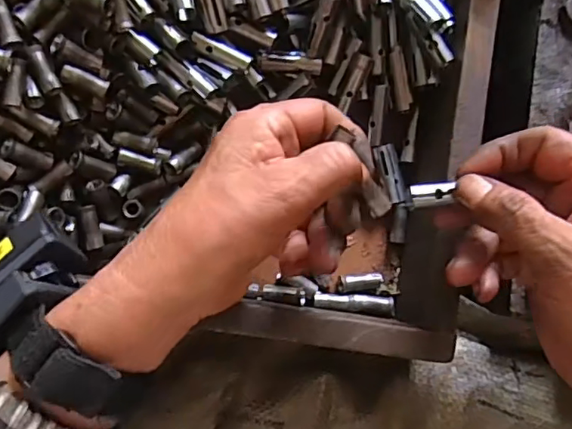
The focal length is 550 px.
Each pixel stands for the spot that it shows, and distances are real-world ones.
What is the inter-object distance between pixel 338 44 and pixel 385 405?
0.729ft

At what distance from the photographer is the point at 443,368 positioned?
1.119 ft

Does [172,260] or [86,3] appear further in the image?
[86,3]

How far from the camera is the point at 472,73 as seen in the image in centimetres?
30.9

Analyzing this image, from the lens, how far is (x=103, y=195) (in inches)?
12.42

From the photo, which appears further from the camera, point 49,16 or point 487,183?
point 49,16

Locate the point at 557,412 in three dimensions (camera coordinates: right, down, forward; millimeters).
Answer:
(162, 118, 336)

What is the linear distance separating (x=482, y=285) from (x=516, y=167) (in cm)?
5.9

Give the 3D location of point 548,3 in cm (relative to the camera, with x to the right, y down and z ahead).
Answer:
(16.0, -12.9, 34.3)

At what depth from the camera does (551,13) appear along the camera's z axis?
1.119ft

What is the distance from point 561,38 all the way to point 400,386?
0.232 meters

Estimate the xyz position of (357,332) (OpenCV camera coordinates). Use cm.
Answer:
(3.7, 6.2, 29.0)

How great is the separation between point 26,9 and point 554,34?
30.0 cm

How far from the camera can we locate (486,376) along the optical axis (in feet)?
1.106

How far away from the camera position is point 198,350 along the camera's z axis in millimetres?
335

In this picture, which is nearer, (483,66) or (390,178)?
(483,66)

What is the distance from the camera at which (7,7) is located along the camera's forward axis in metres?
0.271

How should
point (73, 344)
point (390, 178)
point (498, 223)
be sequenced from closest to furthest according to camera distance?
point (73, 344) < point (498, 223) < point (390, 178)

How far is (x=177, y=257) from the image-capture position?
0.704 ft

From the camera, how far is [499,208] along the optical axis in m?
0.242

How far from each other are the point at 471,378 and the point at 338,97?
0.616 ft

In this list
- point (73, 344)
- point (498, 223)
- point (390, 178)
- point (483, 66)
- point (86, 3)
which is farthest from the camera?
point (390, 178)

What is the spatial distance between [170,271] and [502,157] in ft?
0.538
